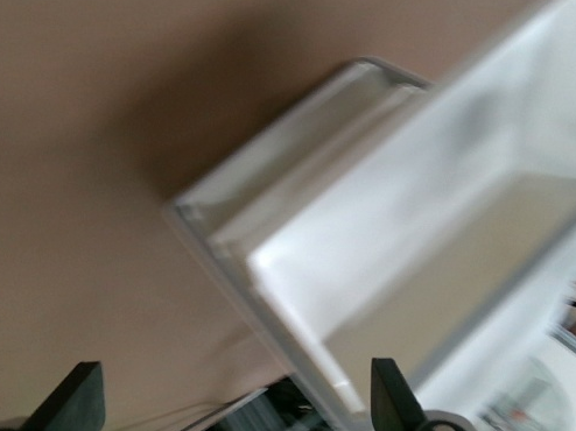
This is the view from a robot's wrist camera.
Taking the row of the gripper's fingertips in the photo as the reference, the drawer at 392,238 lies above it.
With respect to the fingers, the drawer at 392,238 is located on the right.
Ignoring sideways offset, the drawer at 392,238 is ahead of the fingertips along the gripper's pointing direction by 6.7 in.
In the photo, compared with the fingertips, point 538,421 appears lower.
